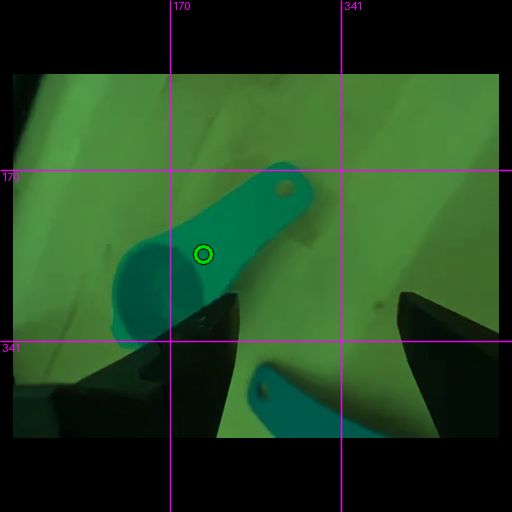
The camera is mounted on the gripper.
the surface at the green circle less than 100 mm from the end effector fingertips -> yes
